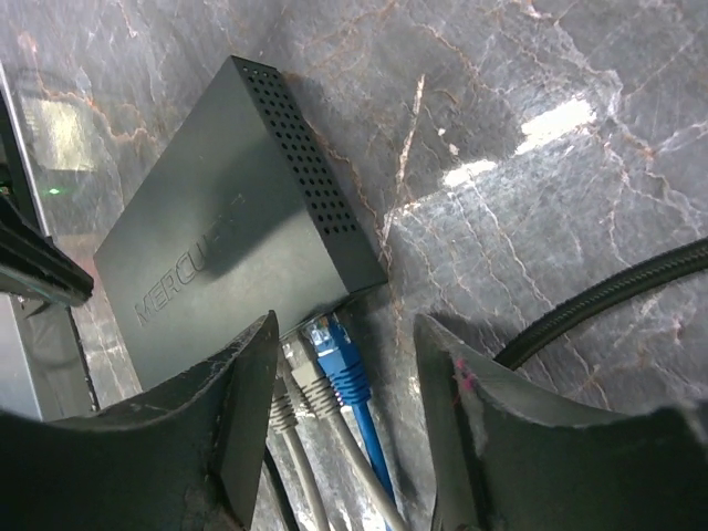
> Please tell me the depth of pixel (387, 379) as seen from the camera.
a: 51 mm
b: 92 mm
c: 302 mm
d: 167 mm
d
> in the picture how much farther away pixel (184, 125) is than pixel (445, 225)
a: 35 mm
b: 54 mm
a
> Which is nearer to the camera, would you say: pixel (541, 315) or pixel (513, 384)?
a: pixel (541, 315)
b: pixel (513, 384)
b
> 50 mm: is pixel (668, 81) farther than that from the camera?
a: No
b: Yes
b
